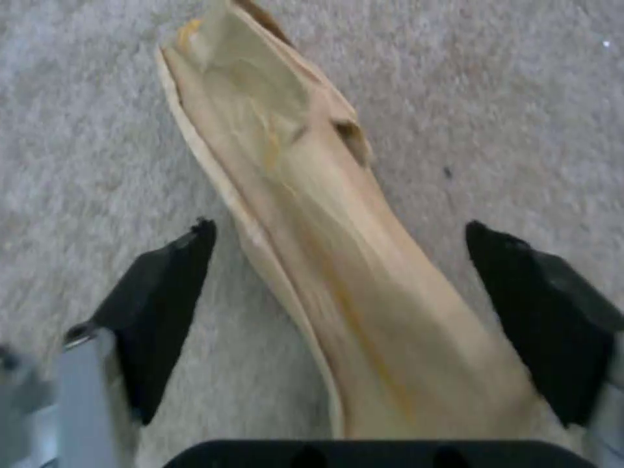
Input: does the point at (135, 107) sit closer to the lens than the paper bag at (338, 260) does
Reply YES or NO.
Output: NO
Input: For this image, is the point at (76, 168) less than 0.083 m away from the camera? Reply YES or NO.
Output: NO
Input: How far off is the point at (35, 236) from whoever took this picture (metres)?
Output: approximately 0.165 m
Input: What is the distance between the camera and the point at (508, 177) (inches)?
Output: approximately 6.2 in
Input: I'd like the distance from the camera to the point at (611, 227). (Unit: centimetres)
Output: approximately 15.0 cm
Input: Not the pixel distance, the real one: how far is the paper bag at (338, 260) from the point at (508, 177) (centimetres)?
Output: approximately 10.5 cm
